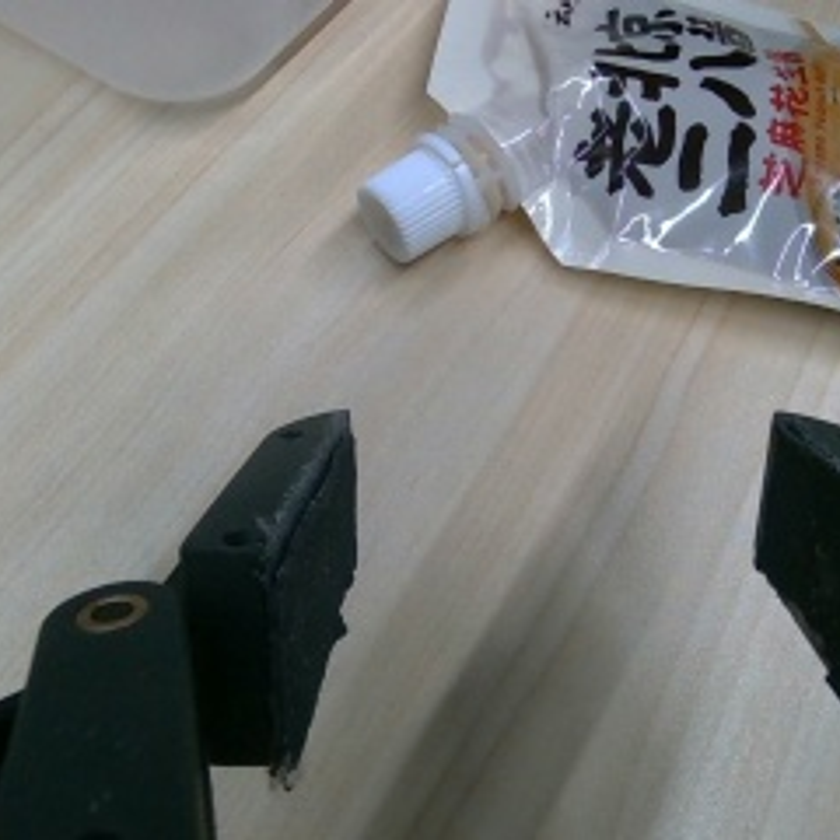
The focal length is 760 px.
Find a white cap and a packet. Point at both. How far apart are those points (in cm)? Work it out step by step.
White cap: at (425, 204), depth ≈ 14.5 cm
Packet: at (726, 148), depth ≈ 15.4 cm
Gap across the image ≈ 6.2 cm
Depth gap = 15.4 - 14.5 = 0.9 cm
Straight-line distance = √(gap across the image² + depth gap²) = √(6.2² + 0.9²) = 6.3 cm
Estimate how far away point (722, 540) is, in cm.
14.0
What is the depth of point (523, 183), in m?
0.15
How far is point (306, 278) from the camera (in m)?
0.15
